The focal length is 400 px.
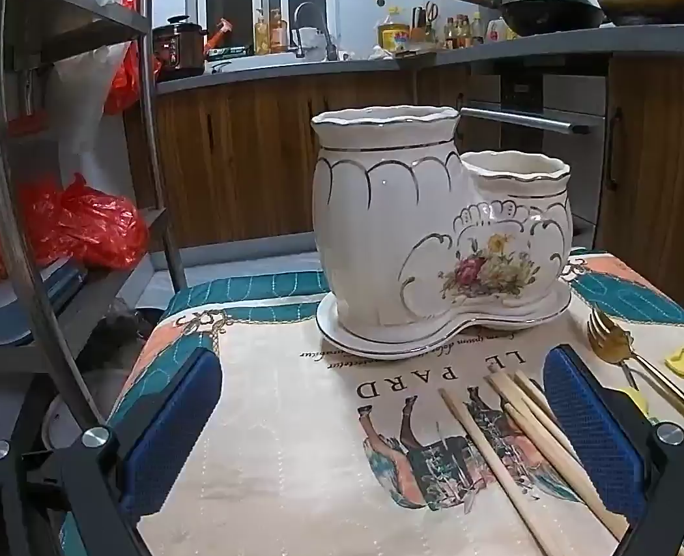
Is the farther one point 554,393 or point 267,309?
point 267,309

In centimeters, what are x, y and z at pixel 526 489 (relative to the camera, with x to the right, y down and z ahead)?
(8.3, 10.1, 15.4)

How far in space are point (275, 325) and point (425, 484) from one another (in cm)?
16.9

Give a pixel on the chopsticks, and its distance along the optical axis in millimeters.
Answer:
[554,452], 170 millimeters

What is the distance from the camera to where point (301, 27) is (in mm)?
1818

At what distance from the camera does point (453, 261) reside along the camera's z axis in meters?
0.219

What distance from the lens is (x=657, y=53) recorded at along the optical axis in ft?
1.259

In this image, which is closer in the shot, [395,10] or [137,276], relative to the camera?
[137,276]

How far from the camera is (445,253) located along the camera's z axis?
0.695 feet

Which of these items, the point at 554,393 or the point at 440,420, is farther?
the point at 440,420

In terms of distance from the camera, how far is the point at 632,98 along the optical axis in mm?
481

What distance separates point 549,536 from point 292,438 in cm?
13.6

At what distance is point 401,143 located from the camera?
0.616 ft

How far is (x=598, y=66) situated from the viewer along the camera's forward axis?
556 millimetres

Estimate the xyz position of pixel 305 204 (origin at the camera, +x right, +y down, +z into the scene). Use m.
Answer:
(-0.154, -0.302, 1.639)

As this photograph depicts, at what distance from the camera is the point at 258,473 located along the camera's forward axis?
0.594 feet

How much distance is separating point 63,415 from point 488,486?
0.717 m

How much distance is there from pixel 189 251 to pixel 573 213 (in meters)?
1.471
